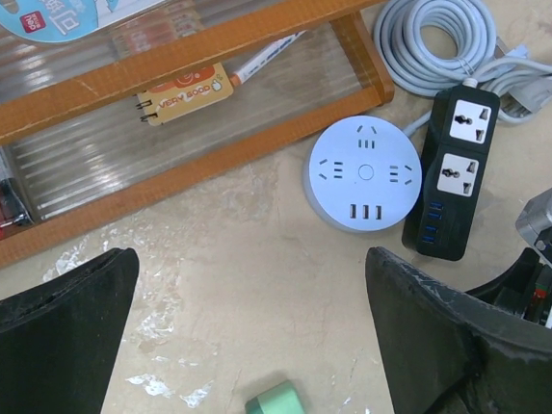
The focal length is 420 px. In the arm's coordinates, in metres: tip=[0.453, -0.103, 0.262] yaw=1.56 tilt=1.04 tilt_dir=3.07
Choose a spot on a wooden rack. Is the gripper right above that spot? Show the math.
Wooden rack: pixel (145, 58)
Where the gripper would land: (231, 266)
Gap right in the picture ≈ -0.057 m
Gap up in the picture ≈ 0.117 m
Picture right, in the arm's axes = (cos(yaw), sin(yaw)) = (cos(1.56), sin(1.56)) = (0.011, 1.000)
Picture up, in the arm's axes = (-sin(yaw), cos(yaw)) = (-1.000, 0.011)
Move = gap right · picture right + gap up · picture up = -0.057 · (0.011, 1.000) + 0.117 · (-1.000, 0.011) = (-0.118, -0.056) m
Goal = tip + move = (0.453, -0.103) + (-0.118, -0.056) = (0.335, -0.159) m
Length of the move = √((-0.118)² + (-0.056)²) = 0.131 m
Lined up (within 0.02 m)? 0.131 ≥ 0.02, so no
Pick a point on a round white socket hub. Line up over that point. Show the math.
Round white socket hub: pixel (364, 173)
Where the gripper would land: (231, 266)
Gap right in the picture ≈ 0.119 m
Gap up in the picture ≈ 0.084 m
Picture right, in the arm's axes = (cos(yaw), sin(yaw)) = (cos(1.56), sin(1.56)) = (0.011, 1.000)
Picture up, in the arm's axes = (-sin(yaw), cos(yaw)) = (-1.000, 0.011)
Move = gap right · picture right + gap up · picture up = 0.119 · (0.011, 1.000) + 0.084 · (-1.000, 0.011) = (-0.083, 0.120) m
Goal = tip + move = (0.453, -0.103) + (-0.083, 0.120) = (0.370, 0.017) m
Length of the move = √((-0.083)² + 0.120²) = 0.146 m
Lined up already (within 0.02 m)? 0.146 ≥ 0.02, so no
